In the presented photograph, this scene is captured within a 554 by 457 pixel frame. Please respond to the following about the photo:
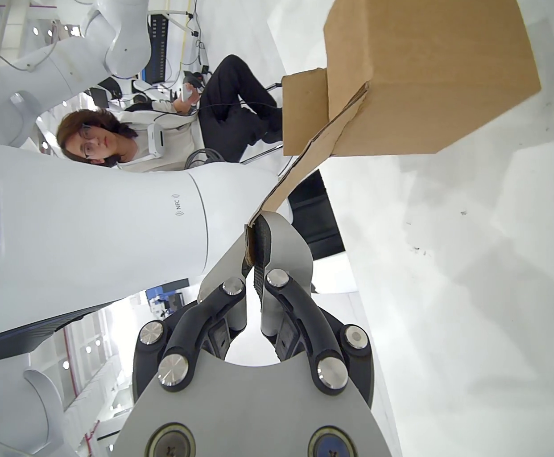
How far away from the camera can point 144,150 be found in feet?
2.951

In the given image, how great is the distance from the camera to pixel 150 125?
89.9cm

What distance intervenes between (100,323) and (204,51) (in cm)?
494.8

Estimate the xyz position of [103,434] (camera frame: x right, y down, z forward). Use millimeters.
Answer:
(-2688, 3231, 2952)

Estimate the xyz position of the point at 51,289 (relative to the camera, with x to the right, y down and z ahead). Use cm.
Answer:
(-29.5, 8.0, 25.1)

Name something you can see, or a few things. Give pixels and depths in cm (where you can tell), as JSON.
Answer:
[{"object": "carton", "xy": [425, 76]}, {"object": "bench", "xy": [456, 272], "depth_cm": 19.7}]

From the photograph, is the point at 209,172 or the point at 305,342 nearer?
the point at 305,342

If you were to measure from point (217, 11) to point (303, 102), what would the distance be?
2.604 m

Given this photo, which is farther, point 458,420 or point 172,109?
point 172,109

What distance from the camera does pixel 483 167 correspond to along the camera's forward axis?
0.166m

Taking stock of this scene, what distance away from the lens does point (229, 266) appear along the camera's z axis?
0.097 metres

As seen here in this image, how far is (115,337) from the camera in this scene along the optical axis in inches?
157.70

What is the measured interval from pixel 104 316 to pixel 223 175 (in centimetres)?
517.9

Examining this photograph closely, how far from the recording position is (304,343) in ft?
0.224

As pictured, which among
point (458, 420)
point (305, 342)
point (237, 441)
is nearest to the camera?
point (237, 441)

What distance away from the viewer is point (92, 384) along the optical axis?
10.886ft

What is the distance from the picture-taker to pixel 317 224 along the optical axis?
81.4 cm

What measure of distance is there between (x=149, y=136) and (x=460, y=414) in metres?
1.179
